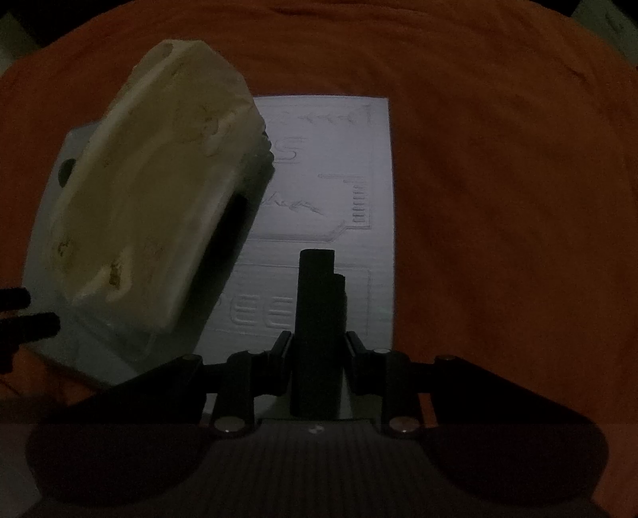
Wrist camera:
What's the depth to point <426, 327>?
0.214 m

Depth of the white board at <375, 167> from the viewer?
0.205 m

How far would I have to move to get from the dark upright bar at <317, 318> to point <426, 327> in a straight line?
0.116 m

